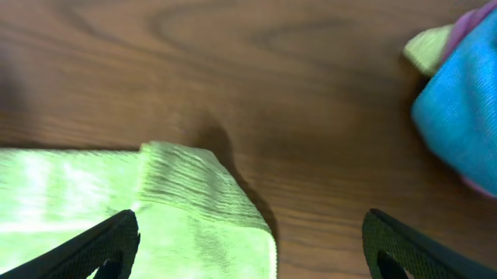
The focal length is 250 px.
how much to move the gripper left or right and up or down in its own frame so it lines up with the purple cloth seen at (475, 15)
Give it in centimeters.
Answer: It's 19.2 cm right and 7.8 cm up in the gripper's frame.
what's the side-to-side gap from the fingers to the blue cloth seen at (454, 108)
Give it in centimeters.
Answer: That's 16.3 cm right.
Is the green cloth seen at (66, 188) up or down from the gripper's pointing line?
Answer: In the tool frame, pointing straight at the green cloth seen at (66, 188) requires the gripper to move down.
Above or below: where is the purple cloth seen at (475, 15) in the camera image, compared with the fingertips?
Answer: The purple cloth seen at (475, 15) appears above the fingertips in the camera image.
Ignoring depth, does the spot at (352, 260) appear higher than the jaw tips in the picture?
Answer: No.
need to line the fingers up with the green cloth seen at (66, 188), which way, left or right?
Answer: That's left.
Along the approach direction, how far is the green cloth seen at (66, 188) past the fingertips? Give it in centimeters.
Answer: The green cloth seen at (66, 188): 9.5 cm.
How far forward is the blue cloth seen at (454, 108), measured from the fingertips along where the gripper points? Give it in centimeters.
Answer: I'd say 11.7 cm.
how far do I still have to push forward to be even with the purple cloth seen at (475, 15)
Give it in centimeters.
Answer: It's 16.4 cm.
